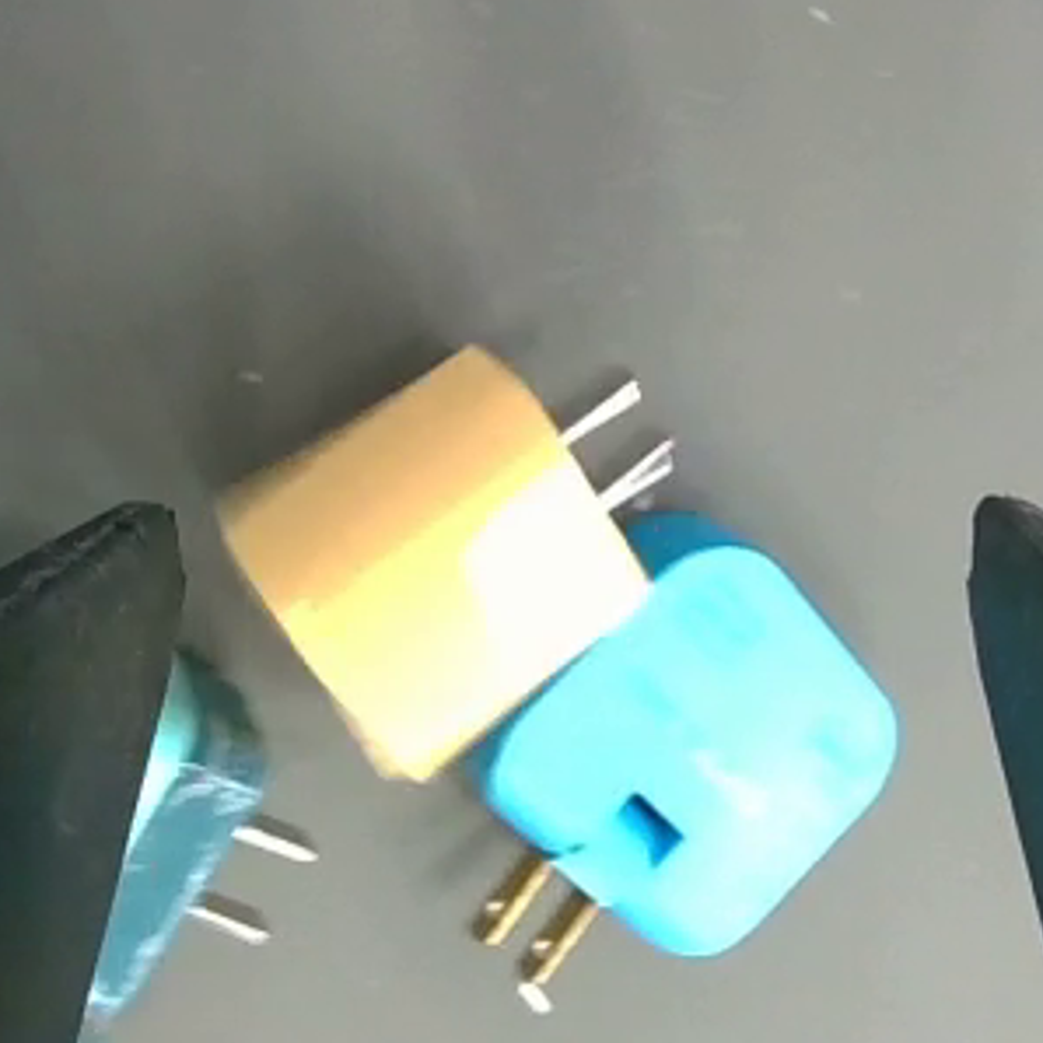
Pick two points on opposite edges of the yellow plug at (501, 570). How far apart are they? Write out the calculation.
Real span ≈ 4.3 cm
Opposite edges: (386, 403), (565, 663)
Span in the image = sqrt((565 - 386)^2 + (663 - 403)^2) = 316 px
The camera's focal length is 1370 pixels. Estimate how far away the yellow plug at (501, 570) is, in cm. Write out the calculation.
Distance from the camera = focal length * real span / span in the image = 1370 * 4.3 / 316 = 18.6 cm
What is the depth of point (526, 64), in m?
0.192
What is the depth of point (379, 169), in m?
0.187
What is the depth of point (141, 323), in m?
0.179
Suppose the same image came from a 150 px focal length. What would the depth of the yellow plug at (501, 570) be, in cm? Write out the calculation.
Distance from the camera = focal length * real span / span in the image = 150 * 4.3 / 316 = 2.0 cm
